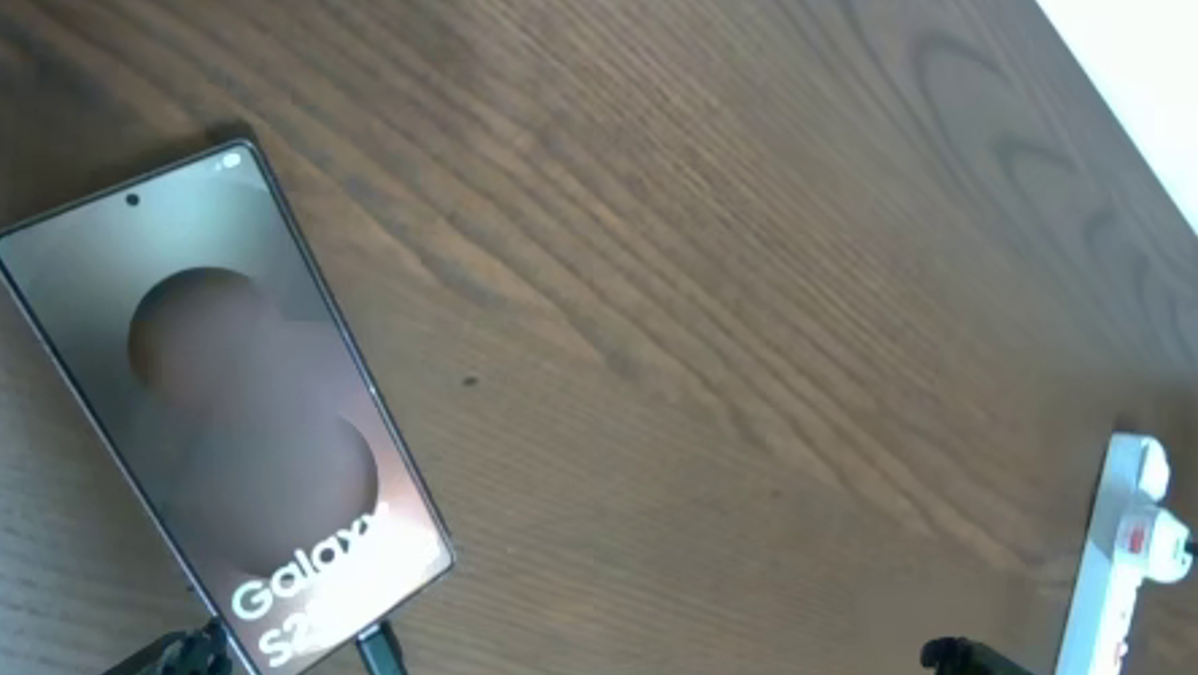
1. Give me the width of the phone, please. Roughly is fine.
About 8 cm across.
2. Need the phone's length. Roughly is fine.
16 cm end to end.
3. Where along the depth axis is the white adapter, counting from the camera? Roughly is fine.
The white adapter sits about 64 cm away.
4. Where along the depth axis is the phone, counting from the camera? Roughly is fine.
The depth is 25 cm.
